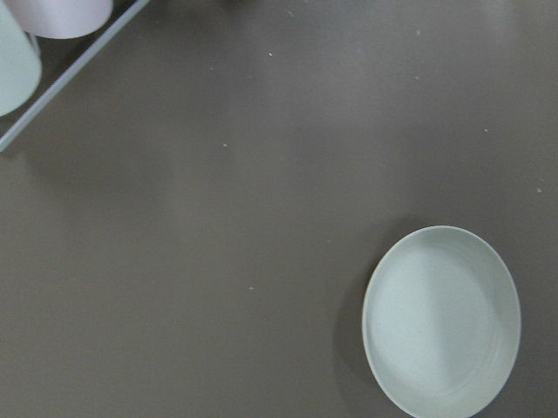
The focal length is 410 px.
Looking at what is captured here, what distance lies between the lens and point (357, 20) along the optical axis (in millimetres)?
469

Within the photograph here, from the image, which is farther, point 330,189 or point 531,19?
point 531,19

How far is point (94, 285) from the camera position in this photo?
1.133ft

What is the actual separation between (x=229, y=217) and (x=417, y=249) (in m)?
0.209

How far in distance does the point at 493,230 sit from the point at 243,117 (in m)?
0.328

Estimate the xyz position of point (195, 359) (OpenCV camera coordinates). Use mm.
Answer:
(-75, 132, 362)

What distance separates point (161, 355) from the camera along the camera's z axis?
354 millimetres

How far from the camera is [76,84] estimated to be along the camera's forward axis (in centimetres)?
36.3

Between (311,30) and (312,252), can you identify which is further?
(311,30)

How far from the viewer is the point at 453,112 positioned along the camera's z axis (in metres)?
0.495

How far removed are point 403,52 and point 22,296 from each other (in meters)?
0.466

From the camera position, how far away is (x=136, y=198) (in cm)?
36.6

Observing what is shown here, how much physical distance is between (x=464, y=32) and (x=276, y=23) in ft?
0.836

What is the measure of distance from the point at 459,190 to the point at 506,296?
0.431ft

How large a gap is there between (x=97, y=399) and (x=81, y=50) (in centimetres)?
30.5

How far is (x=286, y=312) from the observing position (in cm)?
39.5

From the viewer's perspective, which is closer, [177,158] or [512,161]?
[177,158]

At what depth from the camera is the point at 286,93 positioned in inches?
16.82

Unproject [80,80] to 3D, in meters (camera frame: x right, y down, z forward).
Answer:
(-0.179, -0.118, 0.365)

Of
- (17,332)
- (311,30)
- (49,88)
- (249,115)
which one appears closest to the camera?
(17,332)

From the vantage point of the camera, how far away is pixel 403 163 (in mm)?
462

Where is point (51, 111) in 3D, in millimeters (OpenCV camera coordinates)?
(-199, -87, 354)

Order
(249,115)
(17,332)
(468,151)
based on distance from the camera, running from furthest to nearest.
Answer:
(468,151) → (249,115) → (17,332)
